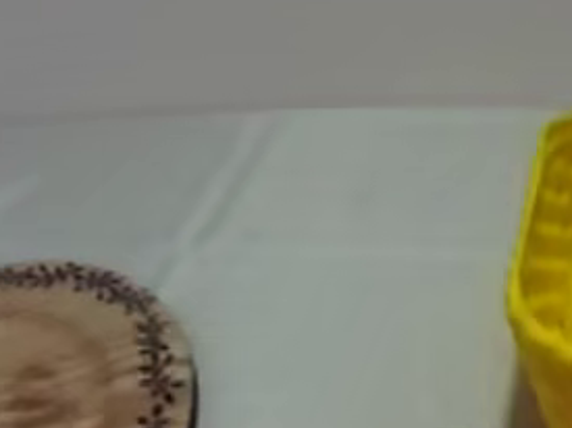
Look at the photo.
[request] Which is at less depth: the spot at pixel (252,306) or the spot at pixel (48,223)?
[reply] The spot at pixel (252,306).
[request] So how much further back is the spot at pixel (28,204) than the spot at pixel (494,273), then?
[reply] 16.3 cm.
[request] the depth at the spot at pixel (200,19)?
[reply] 68.7 cm.
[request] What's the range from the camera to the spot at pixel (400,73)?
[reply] 66.2 cm.
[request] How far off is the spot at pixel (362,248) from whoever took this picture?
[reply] 51.4 cm.
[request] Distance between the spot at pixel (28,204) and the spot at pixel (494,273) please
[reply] 37.5 cm.
